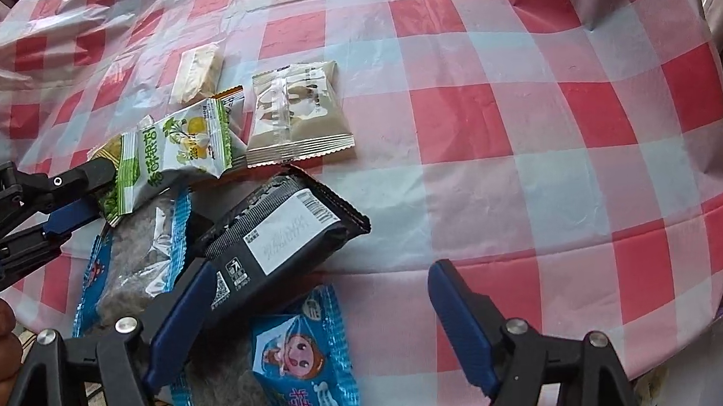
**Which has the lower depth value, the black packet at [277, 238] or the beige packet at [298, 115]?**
Pretty sure it's the black packet.

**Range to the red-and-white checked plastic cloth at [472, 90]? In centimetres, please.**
Maybe 18.3 centimetres.

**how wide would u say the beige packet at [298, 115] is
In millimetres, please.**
I'd estimate 55 millimetres.

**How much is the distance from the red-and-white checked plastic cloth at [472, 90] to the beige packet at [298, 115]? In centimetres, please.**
Estimated: 11.3 centimetres.

